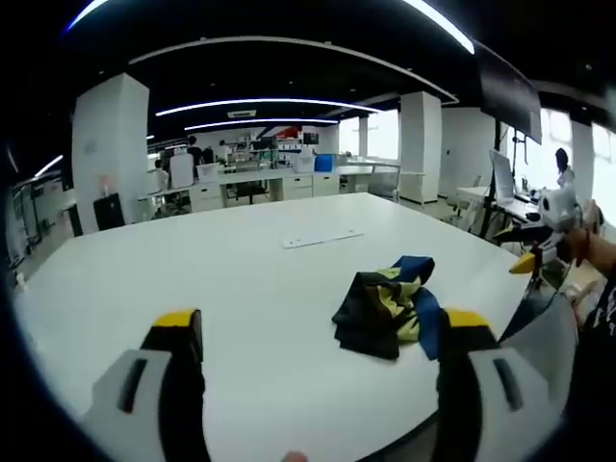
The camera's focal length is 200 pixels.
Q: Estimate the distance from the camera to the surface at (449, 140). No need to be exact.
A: About 413 cm
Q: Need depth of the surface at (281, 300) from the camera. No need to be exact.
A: About 41 cm
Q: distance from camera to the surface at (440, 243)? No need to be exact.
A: About 64 cm
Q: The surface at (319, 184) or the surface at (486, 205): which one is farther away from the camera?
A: The surface at (319, 184)
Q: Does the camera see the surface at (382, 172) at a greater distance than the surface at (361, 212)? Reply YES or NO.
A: YES
